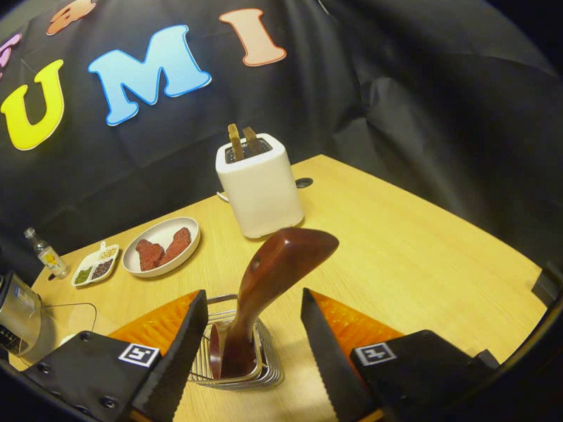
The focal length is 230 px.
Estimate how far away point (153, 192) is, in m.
0.740
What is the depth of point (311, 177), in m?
0.610
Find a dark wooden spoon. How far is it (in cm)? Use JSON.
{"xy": [298, 248], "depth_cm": 8.7}
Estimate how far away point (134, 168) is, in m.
0.689
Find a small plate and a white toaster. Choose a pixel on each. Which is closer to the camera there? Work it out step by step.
Small plate: at (159, 234), depth ≈ 54.8 cm
White toaster: at (257, 177), depth ≈ 36.4 cm
Compare the depths: 36.4 < 54.8
Closer to the camera: white toaster
